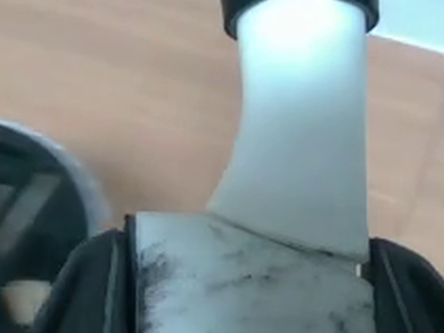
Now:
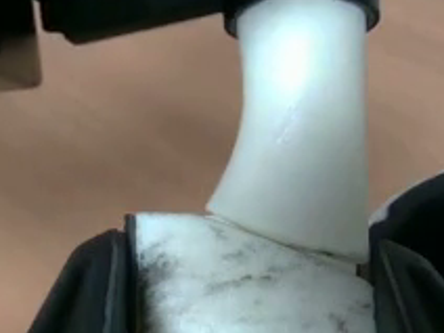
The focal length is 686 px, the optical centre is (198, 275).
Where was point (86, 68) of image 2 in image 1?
out of view
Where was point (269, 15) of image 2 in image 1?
moved
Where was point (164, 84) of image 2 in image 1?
out of view
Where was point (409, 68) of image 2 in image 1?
out of view
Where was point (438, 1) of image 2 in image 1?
out of view
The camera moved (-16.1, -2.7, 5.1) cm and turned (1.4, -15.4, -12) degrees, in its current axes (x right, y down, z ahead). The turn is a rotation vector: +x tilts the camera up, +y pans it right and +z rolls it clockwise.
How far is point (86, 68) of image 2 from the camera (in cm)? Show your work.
Same point in image 1: out of view, so can't triangulate
Depth by eye: about 63.8 cm
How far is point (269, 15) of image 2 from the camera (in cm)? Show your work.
Same point in image 1: it moved, so can't triangulate
Depth by eye: about 15.6 cm
